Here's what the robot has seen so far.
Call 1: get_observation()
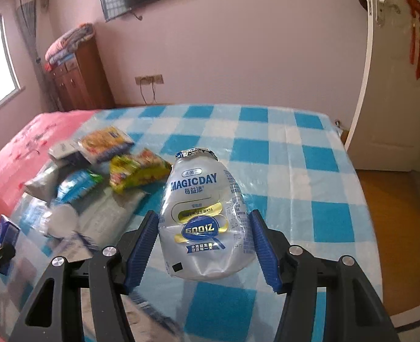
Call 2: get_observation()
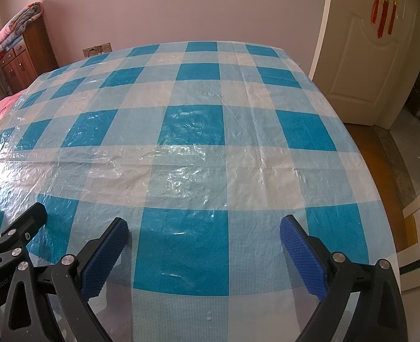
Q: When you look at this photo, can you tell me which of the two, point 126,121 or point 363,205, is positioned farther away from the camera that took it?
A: Point 126,121
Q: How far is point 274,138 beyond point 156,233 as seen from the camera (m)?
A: 0.049 m
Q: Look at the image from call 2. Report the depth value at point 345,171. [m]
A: 0.142 m
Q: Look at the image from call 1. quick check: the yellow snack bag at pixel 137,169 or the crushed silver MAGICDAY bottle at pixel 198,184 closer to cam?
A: The crushed silver MAGICDAY bottle
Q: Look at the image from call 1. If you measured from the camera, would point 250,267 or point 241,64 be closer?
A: Point 250,267
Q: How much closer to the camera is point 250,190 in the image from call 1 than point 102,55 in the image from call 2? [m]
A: 0.074 m
